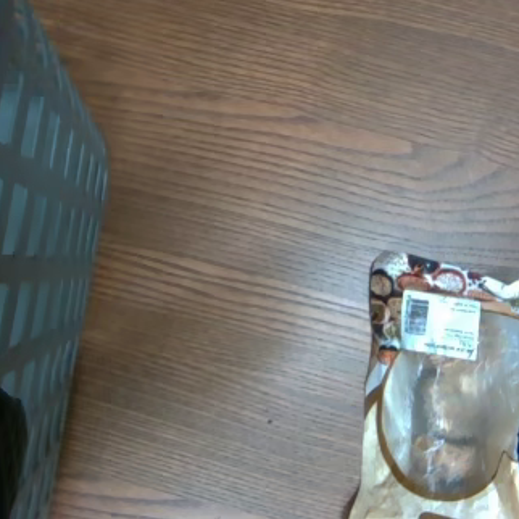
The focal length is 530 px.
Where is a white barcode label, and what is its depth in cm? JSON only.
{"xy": [439, 318], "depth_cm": 34.0}
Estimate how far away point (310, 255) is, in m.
0.38
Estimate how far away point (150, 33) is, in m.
0.39
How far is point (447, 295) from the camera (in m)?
0.35
